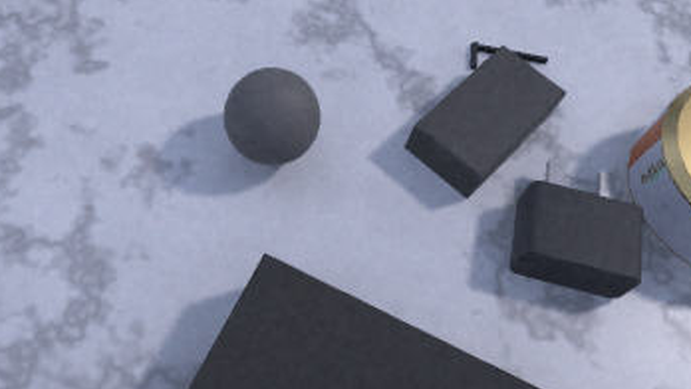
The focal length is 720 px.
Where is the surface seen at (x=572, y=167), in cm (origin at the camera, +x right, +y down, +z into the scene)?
(10.0, -1.1, 33.4)

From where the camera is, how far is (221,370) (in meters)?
0.23

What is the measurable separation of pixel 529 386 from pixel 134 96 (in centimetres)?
20.0

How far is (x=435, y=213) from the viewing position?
311mm

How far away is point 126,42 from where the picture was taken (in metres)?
0.33

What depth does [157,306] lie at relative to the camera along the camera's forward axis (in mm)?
270

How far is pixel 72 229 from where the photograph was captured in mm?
279

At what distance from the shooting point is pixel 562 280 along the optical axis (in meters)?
0.30

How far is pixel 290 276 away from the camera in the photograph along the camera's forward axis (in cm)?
25.3

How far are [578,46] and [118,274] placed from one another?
24.6cm

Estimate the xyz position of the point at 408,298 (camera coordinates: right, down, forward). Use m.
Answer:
(0.024, 0.042, 0.290)

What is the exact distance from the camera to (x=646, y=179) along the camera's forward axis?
0.32 meters
